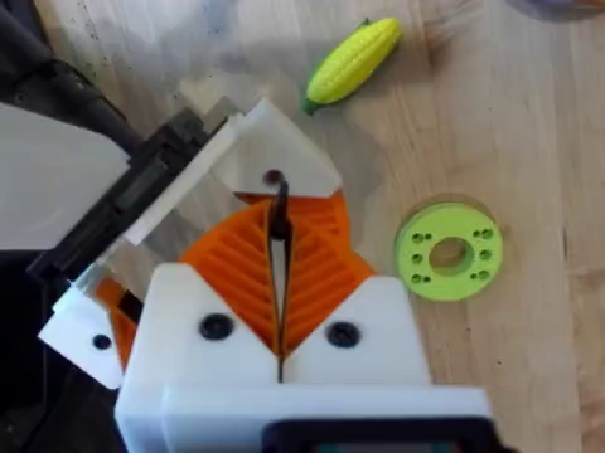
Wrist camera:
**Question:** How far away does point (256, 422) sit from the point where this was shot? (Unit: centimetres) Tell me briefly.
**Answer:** Measured from the camera, point (256, 422) is 10.1 cm away.

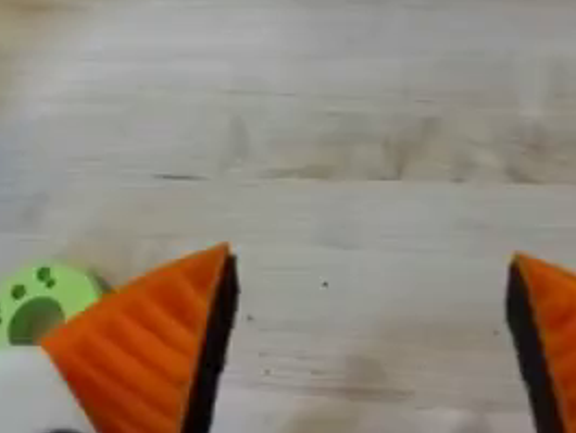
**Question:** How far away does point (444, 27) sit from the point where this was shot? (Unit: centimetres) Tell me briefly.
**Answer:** Measured from the camera, point (444, 27) is 52.5 cm away.

